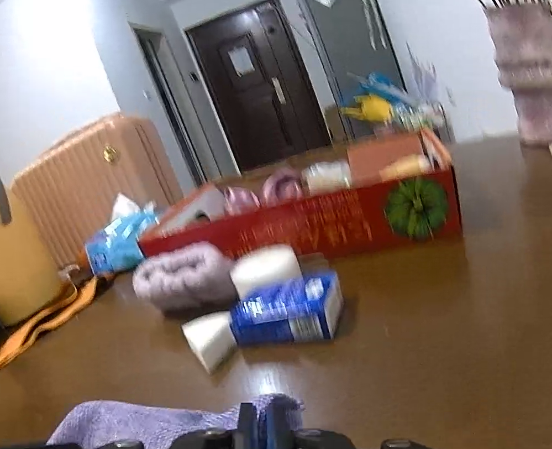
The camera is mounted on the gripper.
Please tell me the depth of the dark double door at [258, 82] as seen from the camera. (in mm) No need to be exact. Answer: 4770
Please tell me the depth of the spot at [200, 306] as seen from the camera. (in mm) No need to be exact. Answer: 391
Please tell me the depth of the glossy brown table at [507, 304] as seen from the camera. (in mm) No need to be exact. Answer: 242
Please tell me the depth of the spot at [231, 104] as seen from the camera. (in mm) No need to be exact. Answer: 4892
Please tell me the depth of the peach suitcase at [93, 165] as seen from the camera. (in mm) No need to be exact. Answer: 682
